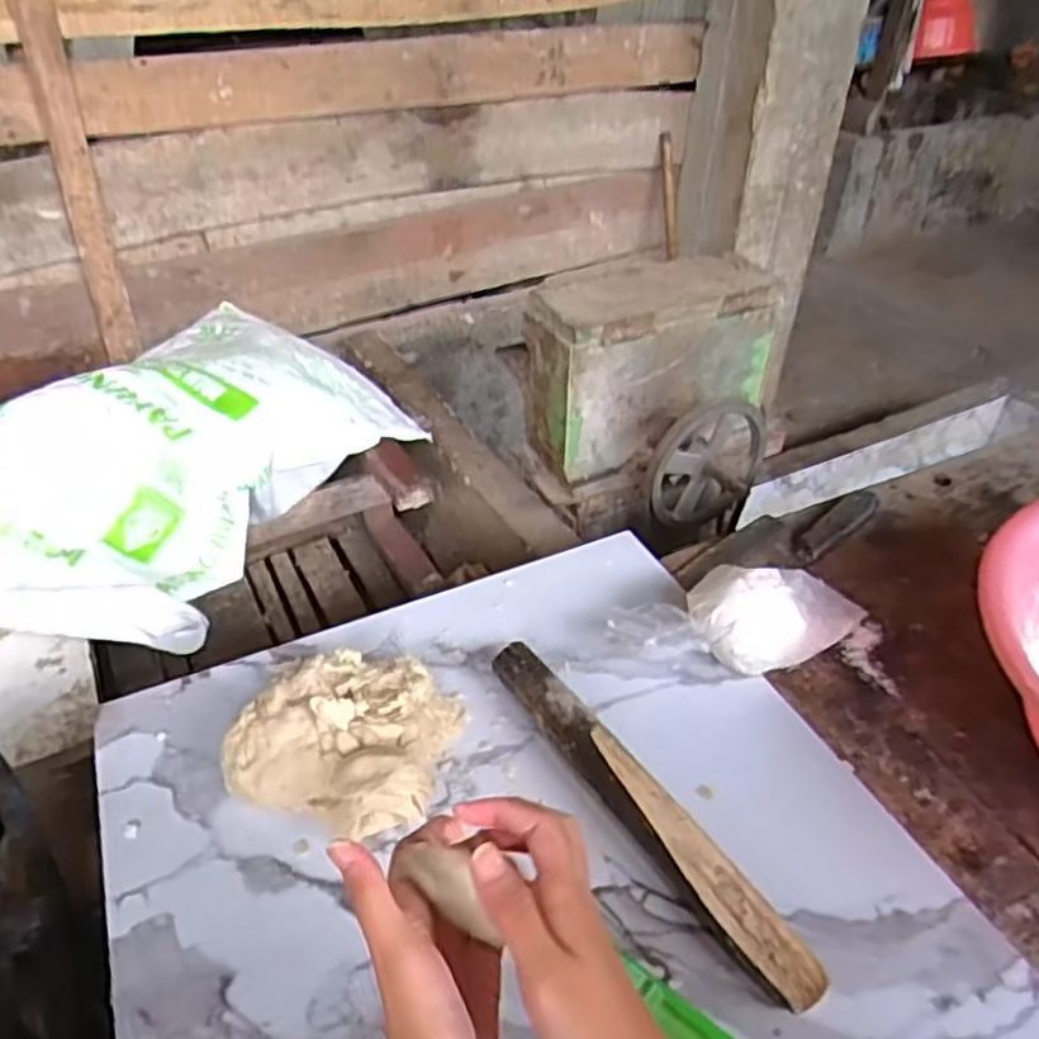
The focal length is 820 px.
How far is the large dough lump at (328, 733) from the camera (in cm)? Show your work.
Edges: (227, 731), (430, 808)
True span ≈ 15.7 cm
Span in the image = √((430 − 227)² + (808 − 731)²) = 217 px
Depth = focal length × true span / span in the image = 820 × 15.7 / 217 = 59.3 cm
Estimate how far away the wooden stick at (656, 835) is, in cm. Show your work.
Edges: (502, 648), (815, 1003)
True span ≈ 32.2 cm
Span in the image = √((815 − 502)² + (1003 − 648)²) = 473 px
Depth = focal length × true span / span in the image = 820 × 32.2 / 473 = 55.8 cm
